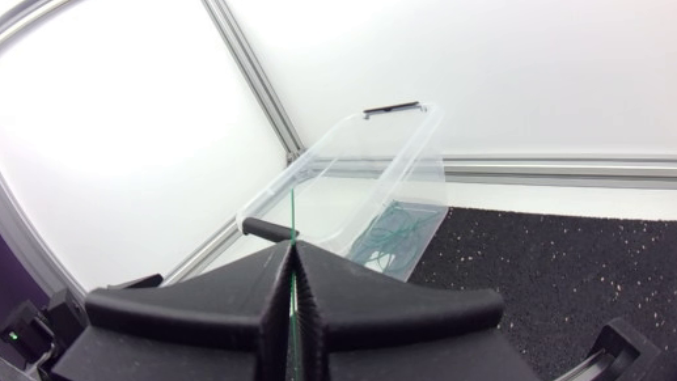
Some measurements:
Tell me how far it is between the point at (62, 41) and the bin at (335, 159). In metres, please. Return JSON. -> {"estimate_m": 0.692}
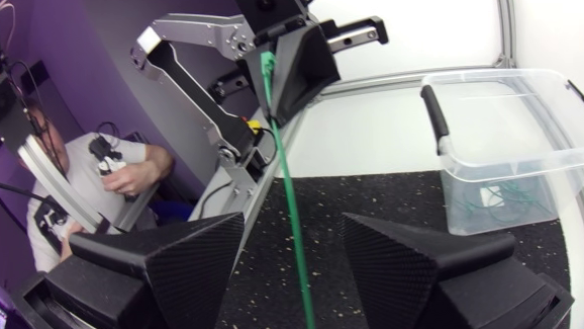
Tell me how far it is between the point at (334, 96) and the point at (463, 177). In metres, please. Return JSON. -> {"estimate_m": 0.604}
